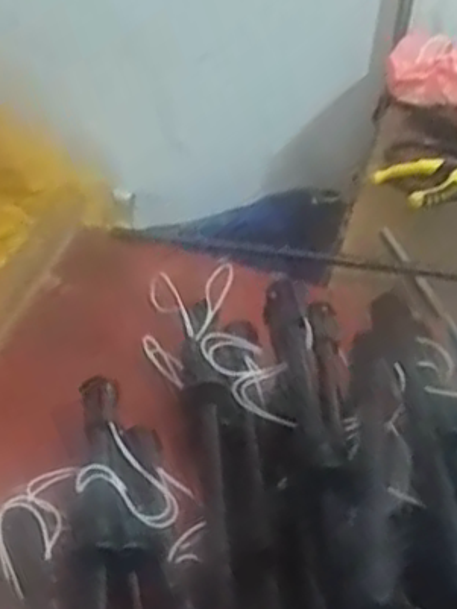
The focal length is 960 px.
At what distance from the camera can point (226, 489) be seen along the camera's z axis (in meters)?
0.50

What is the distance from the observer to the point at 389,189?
2.916 feet

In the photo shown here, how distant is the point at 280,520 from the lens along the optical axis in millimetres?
475

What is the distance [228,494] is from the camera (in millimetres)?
499

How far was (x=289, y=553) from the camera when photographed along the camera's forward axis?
0.46 m

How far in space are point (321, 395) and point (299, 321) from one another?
0.160 feet

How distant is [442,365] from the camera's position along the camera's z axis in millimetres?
528

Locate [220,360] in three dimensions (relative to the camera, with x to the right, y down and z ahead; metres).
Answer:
(-0.004, 0.033, 0.553)

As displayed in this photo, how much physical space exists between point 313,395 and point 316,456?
4.4 cm

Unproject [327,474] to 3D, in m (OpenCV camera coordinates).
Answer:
(0.050, 0.086, 0.478)

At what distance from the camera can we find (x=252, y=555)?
0.47 m

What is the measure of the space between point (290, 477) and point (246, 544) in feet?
0.14

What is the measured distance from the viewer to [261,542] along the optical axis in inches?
18.52

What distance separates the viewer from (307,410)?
51.4cm

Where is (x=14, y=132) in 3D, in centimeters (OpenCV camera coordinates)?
(-29.2, -23.2, 132.9)
